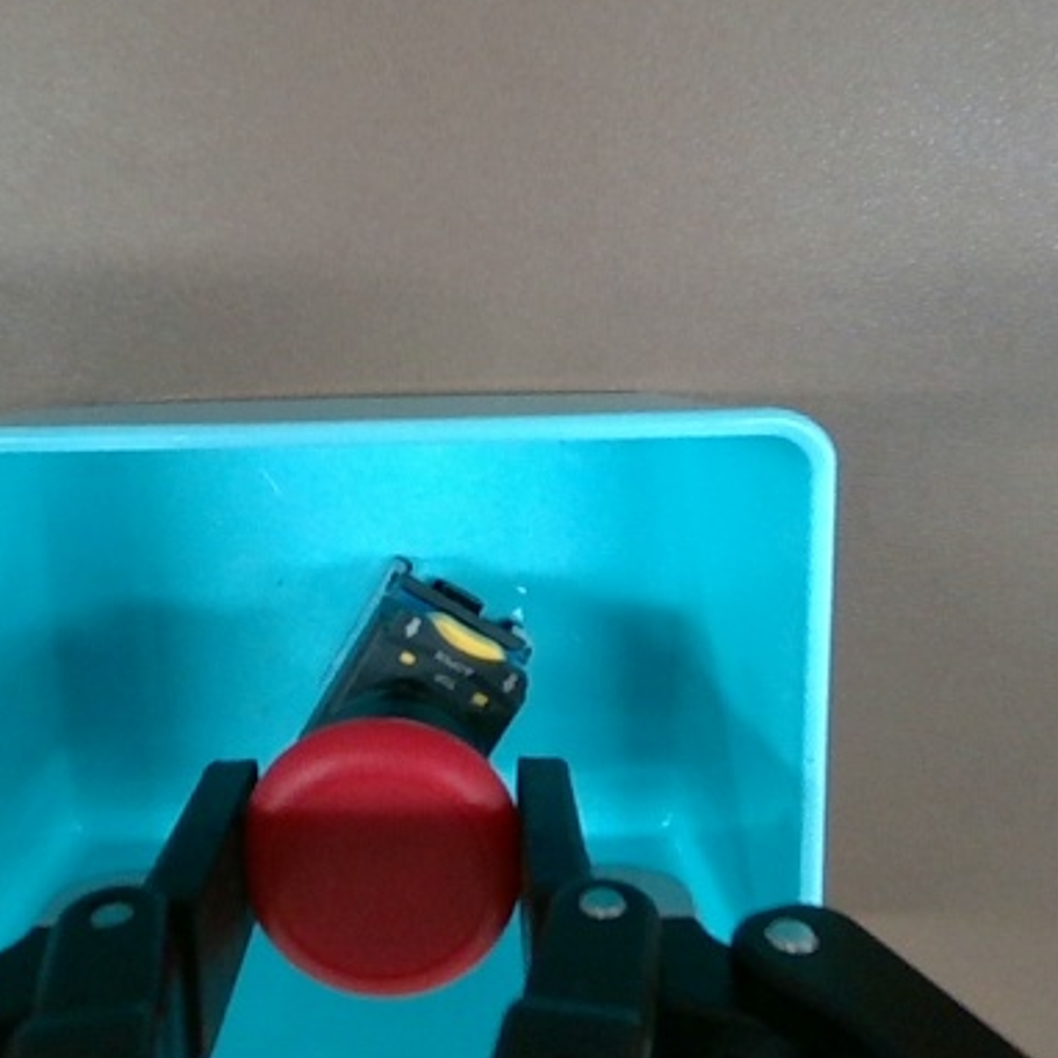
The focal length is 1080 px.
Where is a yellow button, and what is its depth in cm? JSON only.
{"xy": [455, 632], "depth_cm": 18.8}
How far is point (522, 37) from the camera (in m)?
0.198
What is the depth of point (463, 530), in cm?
21.4
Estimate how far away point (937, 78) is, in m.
0.198
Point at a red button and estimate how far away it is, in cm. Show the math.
Position in the image: (380, 821)
Edges: (383, 718), (383, 992)
Apparent span = 992 - 718 = 274 px
True span ≈ 3.7 cm
Distance = focal length · true span / apparent span = 1080 · 3.7 / 274 = 14.6 cm
